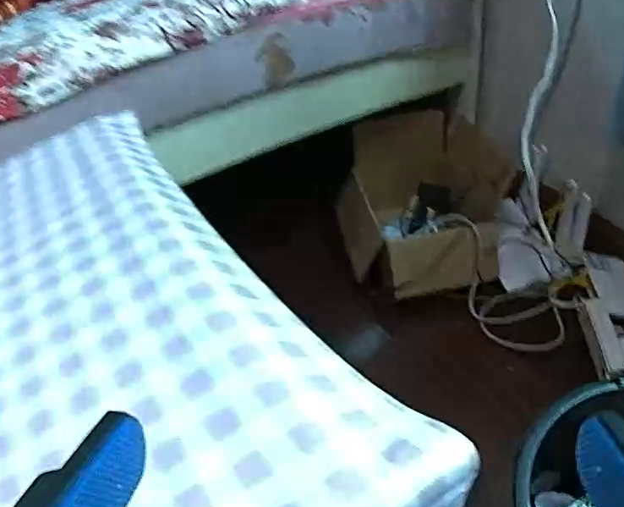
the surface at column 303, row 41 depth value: 73 centimeters
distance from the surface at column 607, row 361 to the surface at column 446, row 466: 60 centimeters
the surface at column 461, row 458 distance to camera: 21 centimeters
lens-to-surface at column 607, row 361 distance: 66 centimeters
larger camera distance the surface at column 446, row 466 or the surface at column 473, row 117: the surface at column 473, row 117
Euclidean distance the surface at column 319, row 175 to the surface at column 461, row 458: 106 centimeters
